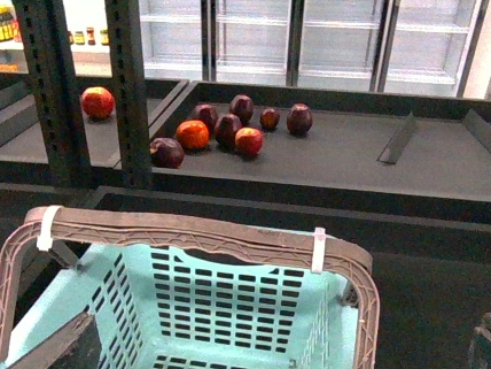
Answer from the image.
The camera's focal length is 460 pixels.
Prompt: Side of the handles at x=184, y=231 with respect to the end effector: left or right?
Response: Left

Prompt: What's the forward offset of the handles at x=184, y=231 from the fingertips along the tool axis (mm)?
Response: Around 217 mm

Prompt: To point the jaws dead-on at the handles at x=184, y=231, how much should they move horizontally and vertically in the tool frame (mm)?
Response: 50 mm left and 101 mm down

